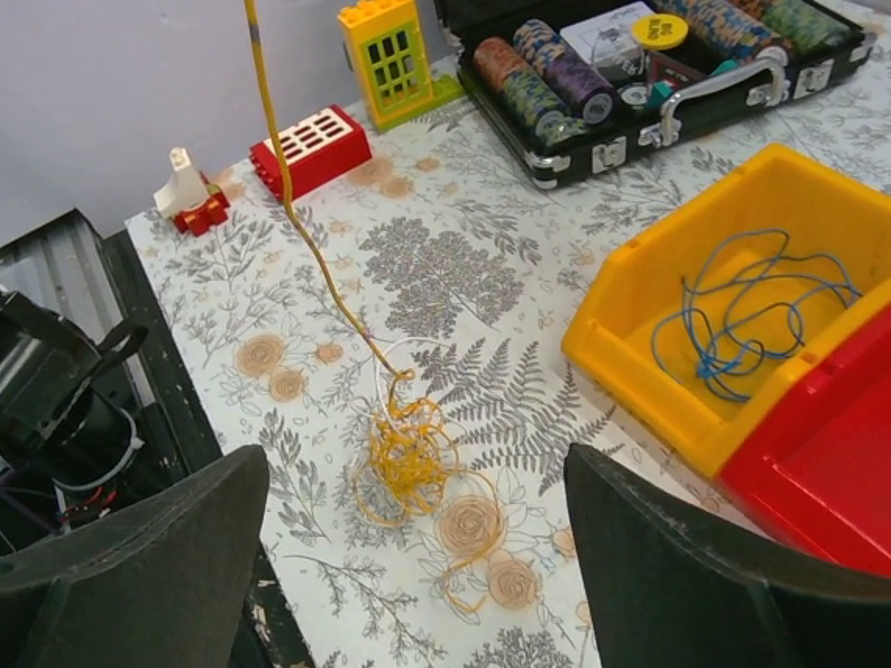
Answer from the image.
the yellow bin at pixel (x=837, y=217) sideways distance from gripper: 25.0 cm to the right
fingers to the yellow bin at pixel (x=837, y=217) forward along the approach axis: 22.9 cm
